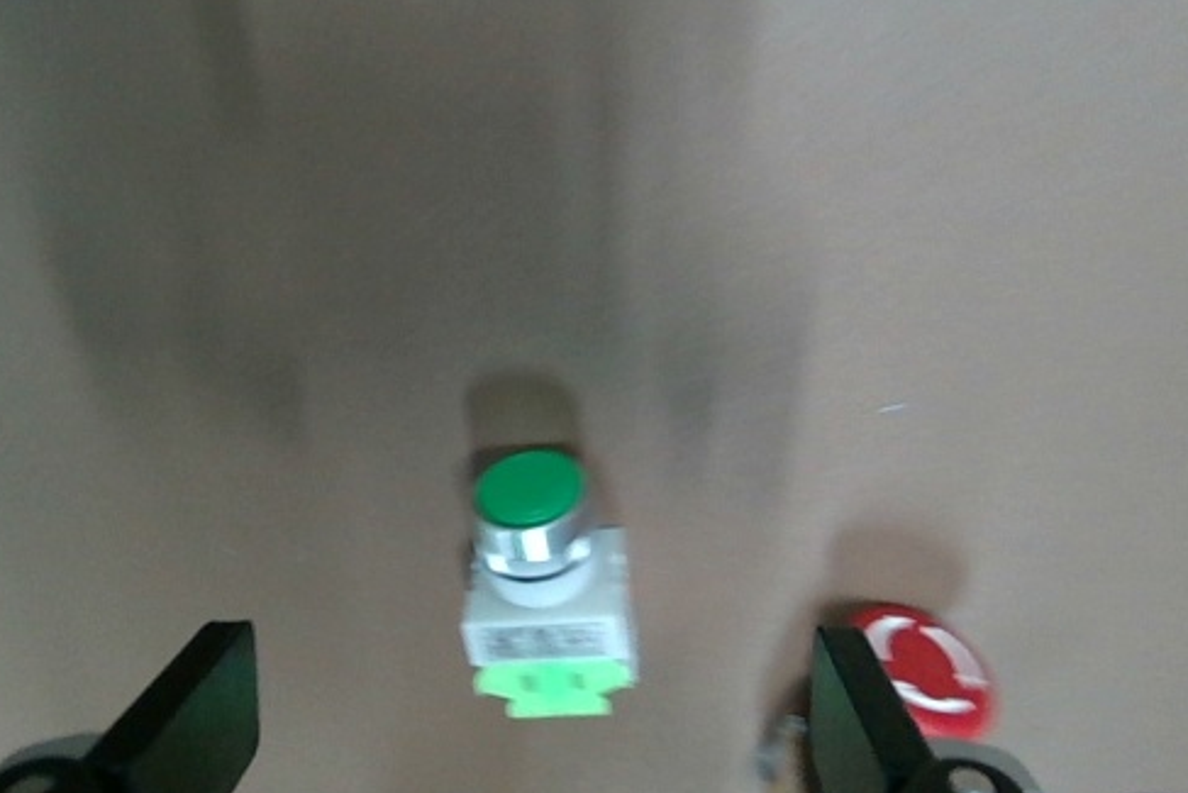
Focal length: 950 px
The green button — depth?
About 19.5cm from the camera.

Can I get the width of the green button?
2.2cm or so.

